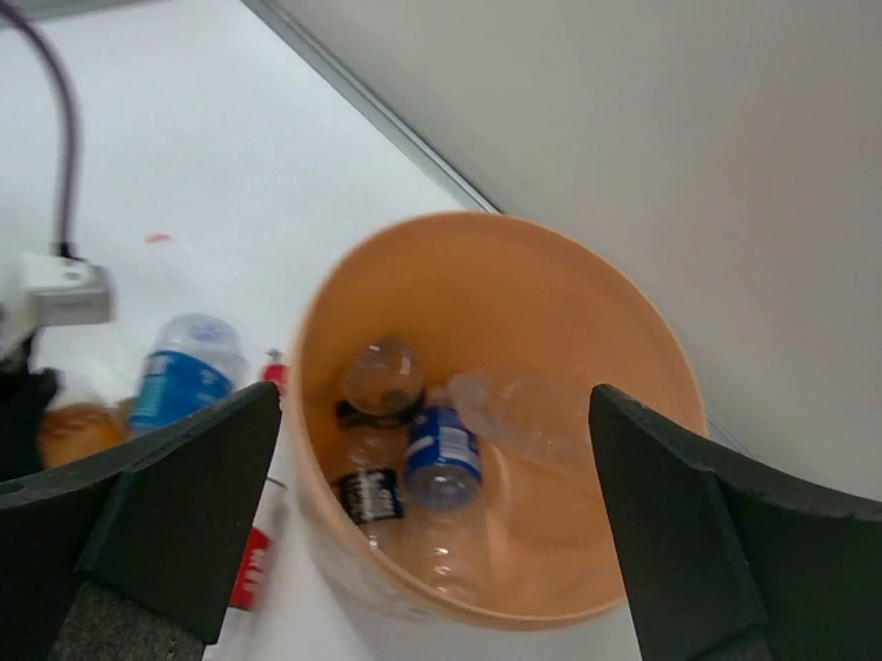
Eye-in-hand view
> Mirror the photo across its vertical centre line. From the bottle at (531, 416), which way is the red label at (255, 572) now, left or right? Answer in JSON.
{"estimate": "right"}
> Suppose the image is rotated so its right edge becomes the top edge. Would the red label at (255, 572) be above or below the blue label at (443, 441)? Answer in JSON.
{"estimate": "below"}
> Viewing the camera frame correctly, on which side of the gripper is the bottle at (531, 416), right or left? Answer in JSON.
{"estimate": "right"}
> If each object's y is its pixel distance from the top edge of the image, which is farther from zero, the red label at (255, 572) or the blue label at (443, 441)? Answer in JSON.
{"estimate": "the red label"}
